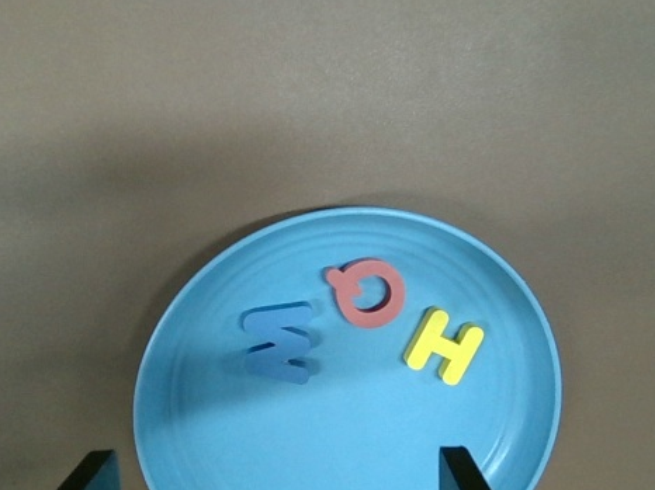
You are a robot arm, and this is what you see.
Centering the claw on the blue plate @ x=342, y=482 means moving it 2.5 cm to the right and 6.6 cm down.
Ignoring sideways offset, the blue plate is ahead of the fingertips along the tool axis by 10.3 cm.
